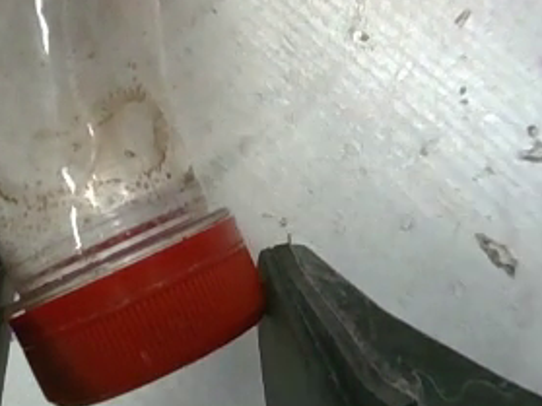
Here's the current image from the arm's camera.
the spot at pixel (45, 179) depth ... 11.9 centimeters
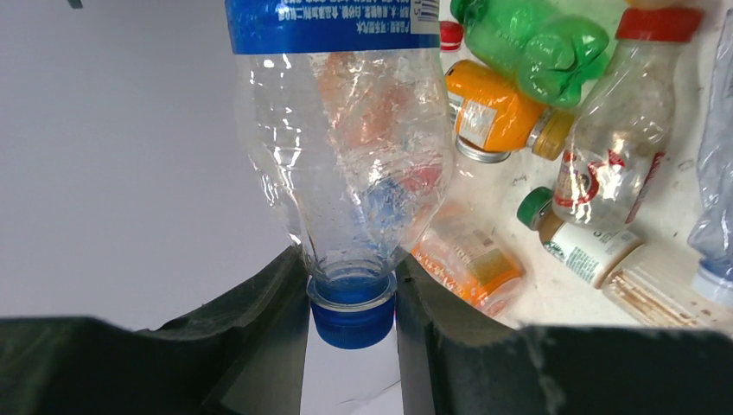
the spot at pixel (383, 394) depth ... 83.8 centimeters
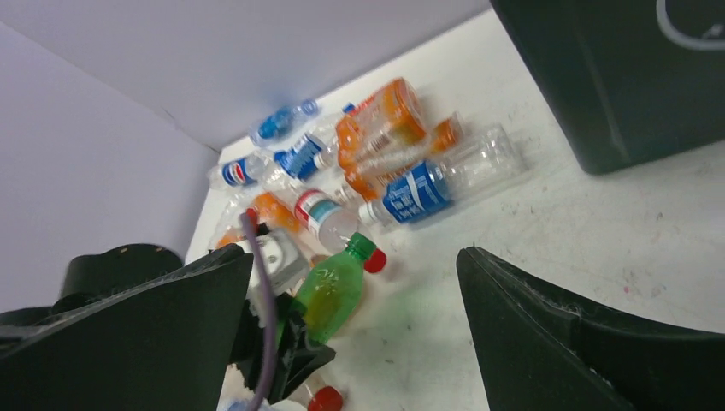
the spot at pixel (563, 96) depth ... 27.7 centimeters
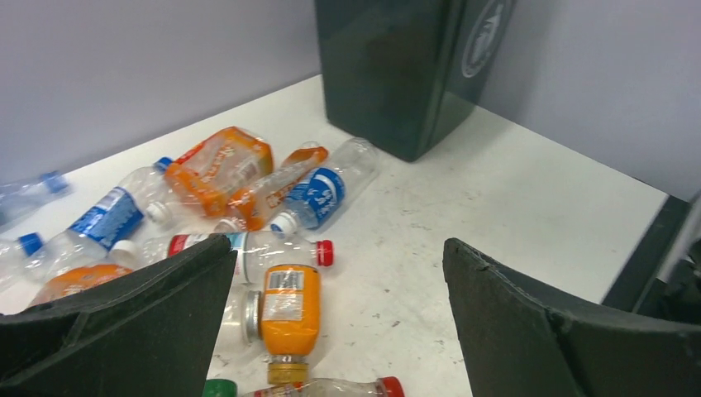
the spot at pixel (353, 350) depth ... 39.7 centimeters
